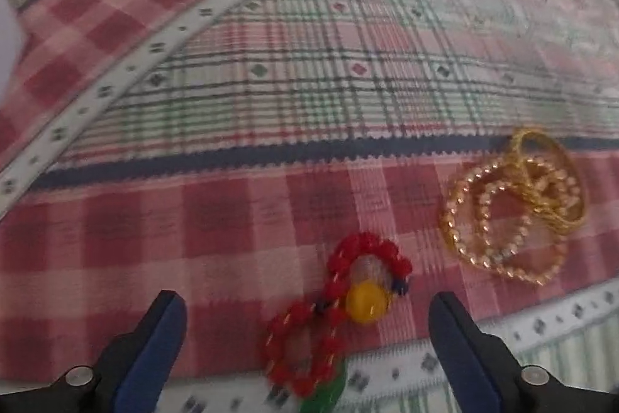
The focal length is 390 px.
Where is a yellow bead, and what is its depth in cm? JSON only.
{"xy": [367, 301], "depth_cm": 14.7}
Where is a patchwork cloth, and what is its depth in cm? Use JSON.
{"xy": [370, 66], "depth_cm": 20.5}
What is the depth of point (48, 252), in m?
0.141
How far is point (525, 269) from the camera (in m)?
0.173
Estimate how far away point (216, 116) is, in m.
0.178
